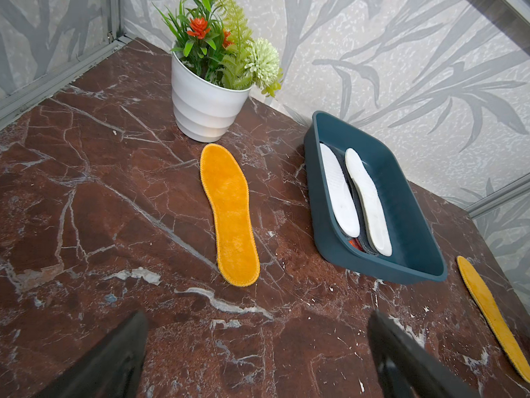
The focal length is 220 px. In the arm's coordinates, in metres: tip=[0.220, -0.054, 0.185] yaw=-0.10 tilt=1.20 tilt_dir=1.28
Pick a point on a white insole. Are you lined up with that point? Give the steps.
White insole: at (343, 206)
Spot straight below the gripper: (180, 364)
Error right in the image ≈ 0.222 m
Error up in the image ≈ 0.217 m
Image right, in the arm's axes = (cos(yaw), sin(yaw)) = (cos(-0.10), sin(-0.10)) = (0.995, -0.100)
Image up, in the arm's axes = (-sin(yaw), cos(yaw)) = (0.100, 0.995)
Move = error right · image right + error up · image up = 0.222 · (0.995, -0.100) + 0.217 · (0.100, 0.995) = (0.243, 0.194) m
Target = tip + move = (0.220, -0.054) + (0.243, 0.194) = (0.463, 0.140) m
Distance to move = √(0.243² + 0.194²) = 0.311 m
Lined up (within 0.02 m)? 0.311 ≥ 0.02, so no
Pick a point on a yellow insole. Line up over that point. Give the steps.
Yellow insole: at (224, 181)
Spot straight below the gripper: (180, 364)
Error right in the image ≈ 0.018 m
Error up in the image ≈ 0.231 m
Image right, in the arm's axes = (cos(yaw), sin(yaw)) = (cos(-0.10), sin(-0.10)) = (0.995, -0.100)
Image up, in the arm's axes = (-sin(yaw), cos(yaw)) = (0.100, 0.995)
Move = error right · image right + error up · image up = 0.018 · (0.995, -0.100) + 0.231 · (0.100, 0.995) = (0.041, 0.228) m
Target = tip + move = (0.220, -0.054) + (0.041, 0.228) = (0.261, 0.174) m
Distance to move = √(0.041² + 0.228²) = 0.232 m
Lined up before the move (within 0.02 m)? 0.232 ≥ 0.02, so no
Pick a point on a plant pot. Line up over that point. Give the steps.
Plant pot: at (208, 105)
Spot straight below the gripper: (180, 364)
Error right in the image ≈ -0.038 m (measured parallel to the ground, though from here the point appears right of the landing spot)
Error up in the image ≈ 0.289 m
Image right, in the arm's axes = (cos(yaw), sin(yaw)) = (cos(-0.10), sin(-0.10)) = (0.995, -0.100)
Image up, in the arm's axes = (-sin(yaw), cos(yaw)) = (0.100, 0.995)
Move = error right · image right + error up · image up = -0.038 · (0.995, -0.100) + 0.289 · (0.100, 0.995) = (-0.009, 0.291) m
Target = tip + move = (0.220, -0.054) + (-0.009, 0.291) = (0.211, 0.237) m
Distance to move = √((-0.009)² + 0.291²) = 0.291 m
Lined up before the move (within 0.02 m)? 0.291 ≥ 0.02, so no
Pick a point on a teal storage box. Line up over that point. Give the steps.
Teal storage box: at (403, 270)
Spot straight below the gripper: (180, 364)
Error right in the image ≈ 0.285 m
Error up in the image ≈ 0.112 m
Image right, in the arm's axes = (cos(yaw), sin(yaw)) = (cos(-0.10), sin(-0.10)) = (0.995, -0.100)
Image up, in the arm's axes = (-sin(yaw), cos(yaw)) = (0.100, 0.995)
Move = error right · image right + error up · image up = 0.285 · (0.995, -0.100) + 0.112 · (0.100, 0.995) = (0.295, 0.083) m
Target = tip + move = (0.220, -0.054) + (0.295, 0.083) = (0.515, 0.029) m
Distance to move = √(0.295² + 0.083²) = 0.306 m
Lined up before the move (within 0.02 m)? 0.306 ≥ 0.02, so no
